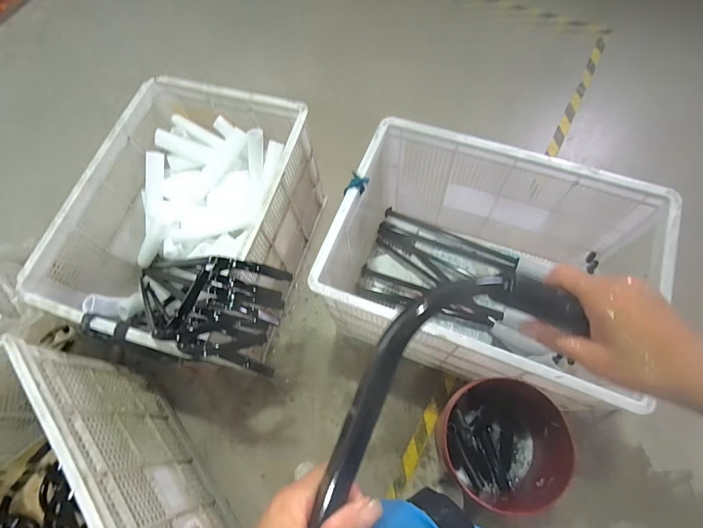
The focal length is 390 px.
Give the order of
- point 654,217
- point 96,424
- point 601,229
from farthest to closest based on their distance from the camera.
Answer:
point 601,229
point 654,217
point 96,424

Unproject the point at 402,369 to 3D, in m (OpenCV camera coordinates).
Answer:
(0.179, 0.369, 1.352)

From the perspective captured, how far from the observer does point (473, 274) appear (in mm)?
1467

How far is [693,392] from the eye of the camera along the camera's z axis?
0.252m

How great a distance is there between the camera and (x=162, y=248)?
135.1 centimetres

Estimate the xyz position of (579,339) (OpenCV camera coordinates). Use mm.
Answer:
(173, 57, 294)

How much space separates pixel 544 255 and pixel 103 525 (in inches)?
57.09

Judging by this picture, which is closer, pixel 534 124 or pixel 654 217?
pixel 654 217

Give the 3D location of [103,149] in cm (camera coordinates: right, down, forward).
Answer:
(-78.7, -36.2, 123.1)

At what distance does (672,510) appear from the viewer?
1.194 metres

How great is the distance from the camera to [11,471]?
125.9cm

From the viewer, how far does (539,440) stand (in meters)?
1.141

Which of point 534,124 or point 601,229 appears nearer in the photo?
point 601,229

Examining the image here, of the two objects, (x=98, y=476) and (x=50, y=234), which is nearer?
(x=98, y=476)

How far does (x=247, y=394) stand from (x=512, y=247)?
3.680 ft

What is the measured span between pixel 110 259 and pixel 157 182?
0.310 m

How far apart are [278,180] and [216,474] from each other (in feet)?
3.323

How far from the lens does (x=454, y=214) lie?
146.5cm

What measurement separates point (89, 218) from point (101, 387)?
52.9 centimetres

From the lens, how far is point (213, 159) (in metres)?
1.374

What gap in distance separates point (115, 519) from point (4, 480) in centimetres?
82.7

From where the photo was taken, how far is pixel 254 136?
132.5 cm

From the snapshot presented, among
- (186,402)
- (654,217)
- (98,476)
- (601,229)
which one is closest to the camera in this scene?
(98,476)
